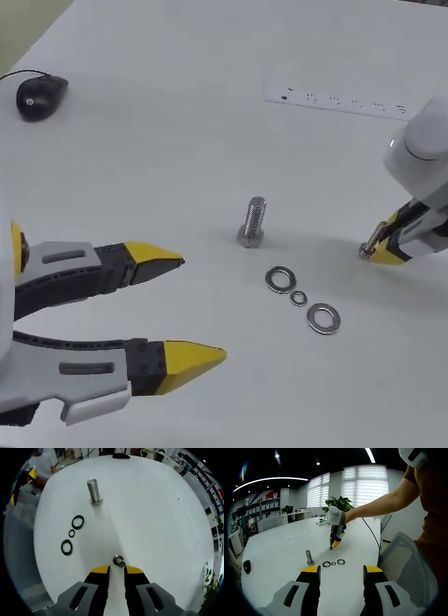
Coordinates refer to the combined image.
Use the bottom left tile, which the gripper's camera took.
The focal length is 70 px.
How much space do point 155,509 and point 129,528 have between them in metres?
0.099

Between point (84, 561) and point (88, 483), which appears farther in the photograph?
point (84, 561)

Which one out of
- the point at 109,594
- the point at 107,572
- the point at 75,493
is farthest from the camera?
the point at 75,493

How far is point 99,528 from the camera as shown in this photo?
0.151 meters

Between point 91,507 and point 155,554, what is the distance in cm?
18.2

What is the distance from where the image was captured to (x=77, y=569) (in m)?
0.128

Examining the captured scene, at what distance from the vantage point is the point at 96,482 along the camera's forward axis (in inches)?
4.16

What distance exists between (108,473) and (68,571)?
0.325m

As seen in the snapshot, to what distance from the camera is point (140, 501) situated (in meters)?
0.175

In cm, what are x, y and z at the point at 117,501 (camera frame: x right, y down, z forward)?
(0.7, -7.8, 17.0)

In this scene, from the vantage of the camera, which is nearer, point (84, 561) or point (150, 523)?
point (84, 561)

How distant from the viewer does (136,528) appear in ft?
0.511

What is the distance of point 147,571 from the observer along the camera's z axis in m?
0.133

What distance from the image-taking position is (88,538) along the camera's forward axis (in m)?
0.145

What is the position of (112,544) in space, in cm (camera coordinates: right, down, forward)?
(-0.5, 2.2, 14.5)

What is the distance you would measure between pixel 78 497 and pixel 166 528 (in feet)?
0.823

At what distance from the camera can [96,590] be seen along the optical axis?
4.8 centimetres
